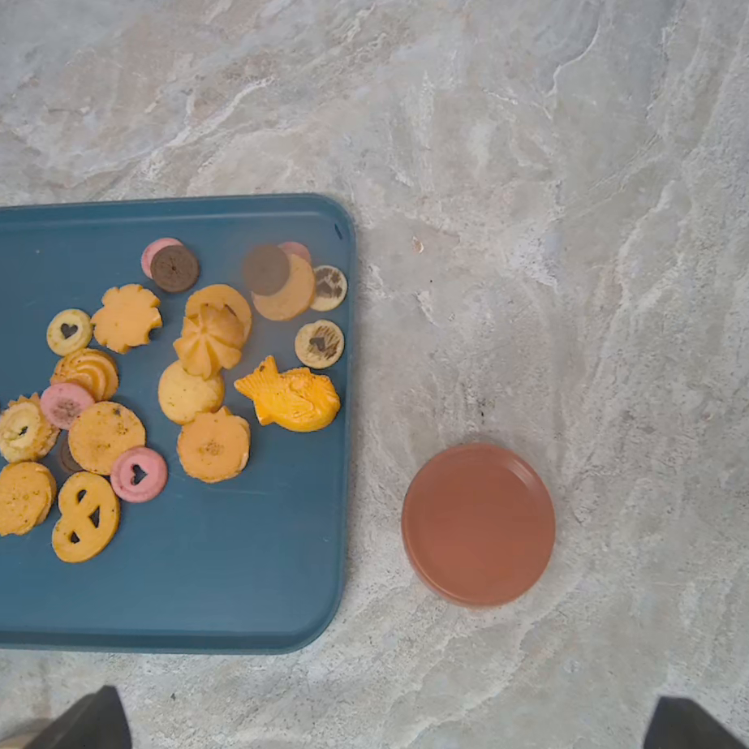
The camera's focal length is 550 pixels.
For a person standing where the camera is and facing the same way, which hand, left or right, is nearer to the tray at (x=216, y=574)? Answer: left
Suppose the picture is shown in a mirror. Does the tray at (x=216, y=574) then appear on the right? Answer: yes
